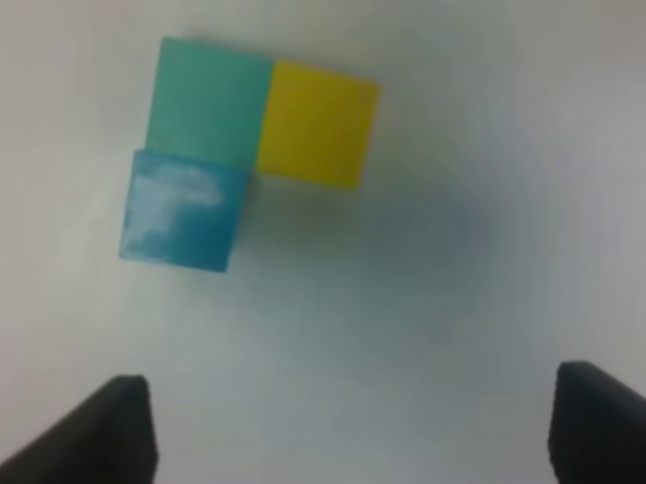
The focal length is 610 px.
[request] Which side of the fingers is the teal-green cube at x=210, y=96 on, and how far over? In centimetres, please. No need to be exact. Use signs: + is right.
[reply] -4
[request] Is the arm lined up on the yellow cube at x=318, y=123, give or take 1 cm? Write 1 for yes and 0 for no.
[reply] 0
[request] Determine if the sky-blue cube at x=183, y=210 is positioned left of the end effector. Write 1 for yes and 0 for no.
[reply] 1
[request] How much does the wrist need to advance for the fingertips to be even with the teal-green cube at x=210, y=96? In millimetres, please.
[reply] 140
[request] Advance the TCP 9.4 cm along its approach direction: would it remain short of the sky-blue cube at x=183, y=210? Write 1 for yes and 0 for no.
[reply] 1
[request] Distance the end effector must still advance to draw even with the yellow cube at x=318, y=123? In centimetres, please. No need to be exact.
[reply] 14
